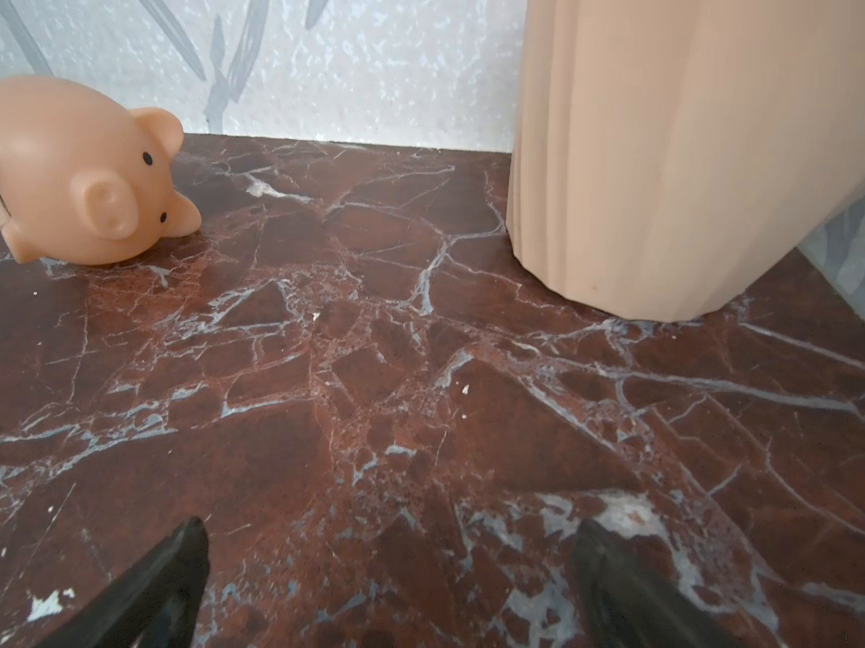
<question>Could you tell me how far to the left or right the tan piggy bank is from the fingers in cm? A rough figure will do. Tell me briefly.</question>
<answer>Roughly 18 cm left for the tan piggy bank.</answer>
<question>Determine if the end effector, advanced 9.8 cm along its pointing direction, would still be short of the tan piggy bank.</question>
<answer>Yes.</answer>
